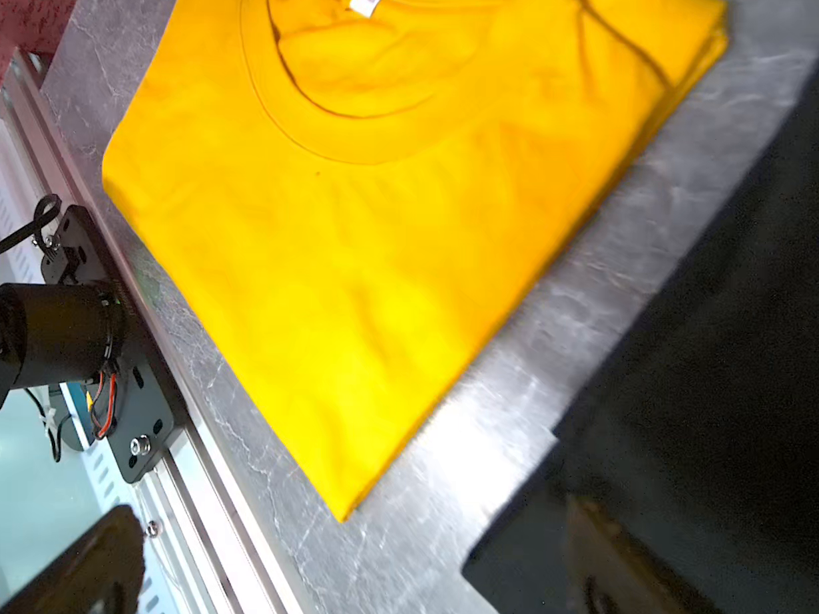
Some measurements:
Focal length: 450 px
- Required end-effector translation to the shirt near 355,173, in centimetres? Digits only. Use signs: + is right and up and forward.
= [0.3, 3.3, 15.6]
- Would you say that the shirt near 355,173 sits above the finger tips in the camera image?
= yes
